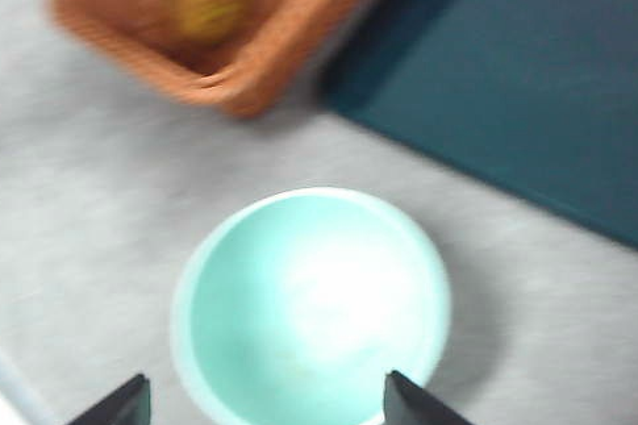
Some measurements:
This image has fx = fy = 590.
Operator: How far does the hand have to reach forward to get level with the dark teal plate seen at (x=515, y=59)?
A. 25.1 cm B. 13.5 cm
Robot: A. 25.1 cm
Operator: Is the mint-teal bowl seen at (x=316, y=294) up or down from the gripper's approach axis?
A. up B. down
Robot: B. down
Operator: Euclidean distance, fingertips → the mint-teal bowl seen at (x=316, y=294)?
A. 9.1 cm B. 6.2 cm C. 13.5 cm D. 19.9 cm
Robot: D. 19.9 cm
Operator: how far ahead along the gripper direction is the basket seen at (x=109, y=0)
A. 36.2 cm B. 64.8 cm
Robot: A. 36.2 cm
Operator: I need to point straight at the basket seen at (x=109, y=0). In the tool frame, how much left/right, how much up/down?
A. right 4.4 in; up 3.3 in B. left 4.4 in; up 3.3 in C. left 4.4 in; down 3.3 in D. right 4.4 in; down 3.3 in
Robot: B. left 4.4 in; up 3.3 in
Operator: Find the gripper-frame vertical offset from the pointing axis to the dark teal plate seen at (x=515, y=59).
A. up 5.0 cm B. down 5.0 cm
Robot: A. up 5.0 cm
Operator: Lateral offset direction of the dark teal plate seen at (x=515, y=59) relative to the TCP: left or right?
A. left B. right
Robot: B. right
